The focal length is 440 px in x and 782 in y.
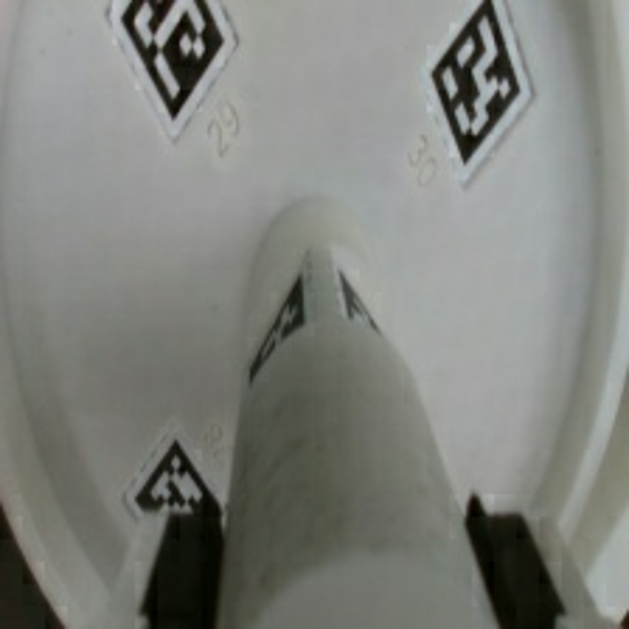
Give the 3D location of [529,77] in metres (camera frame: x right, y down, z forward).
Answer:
(0.063, -0.039, 0.132)

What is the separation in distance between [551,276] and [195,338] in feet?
0.39

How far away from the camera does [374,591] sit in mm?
58

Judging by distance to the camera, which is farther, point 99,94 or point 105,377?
point 105,377

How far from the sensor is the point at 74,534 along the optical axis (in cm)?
15.3

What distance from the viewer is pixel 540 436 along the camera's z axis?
0.16m

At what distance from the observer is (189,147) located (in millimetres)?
130

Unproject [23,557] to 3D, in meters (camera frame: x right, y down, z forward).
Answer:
(-0.105, 0.050, 0.158)

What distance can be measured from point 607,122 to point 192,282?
12.9 centimetres

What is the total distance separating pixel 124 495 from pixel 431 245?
0.12 metres

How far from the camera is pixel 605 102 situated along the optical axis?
131 mm

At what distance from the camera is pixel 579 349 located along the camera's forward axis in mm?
154

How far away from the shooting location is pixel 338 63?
0.13 m

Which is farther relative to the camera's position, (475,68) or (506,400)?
(506,400)

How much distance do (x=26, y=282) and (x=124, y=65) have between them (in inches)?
1.95

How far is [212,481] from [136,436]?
0.03 m

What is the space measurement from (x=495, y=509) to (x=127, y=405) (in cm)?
13.5

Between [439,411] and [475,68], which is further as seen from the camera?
[439,411]

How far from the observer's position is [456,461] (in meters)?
0.16

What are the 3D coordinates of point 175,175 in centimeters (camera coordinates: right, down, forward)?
(-4.2, -2.2, 13.1)

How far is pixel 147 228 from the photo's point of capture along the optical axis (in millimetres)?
134
